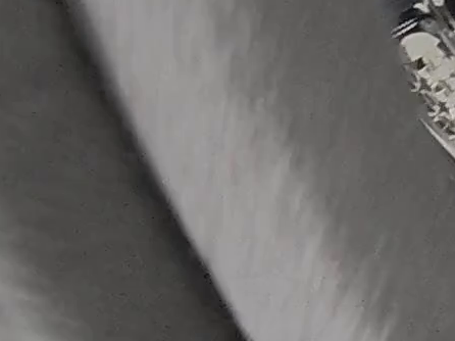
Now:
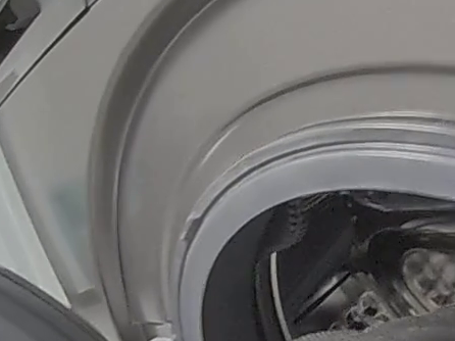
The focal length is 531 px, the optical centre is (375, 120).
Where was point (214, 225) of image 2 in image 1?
out of view
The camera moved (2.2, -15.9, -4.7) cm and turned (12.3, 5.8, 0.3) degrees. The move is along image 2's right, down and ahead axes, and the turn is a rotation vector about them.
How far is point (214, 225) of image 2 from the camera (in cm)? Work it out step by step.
Match in image 1: out of view, so can't triangulate
Depth: about 22.8 cm
